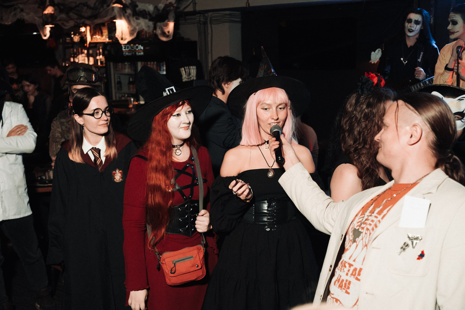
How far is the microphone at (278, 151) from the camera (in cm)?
204.1
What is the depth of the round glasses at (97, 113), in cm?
241.4
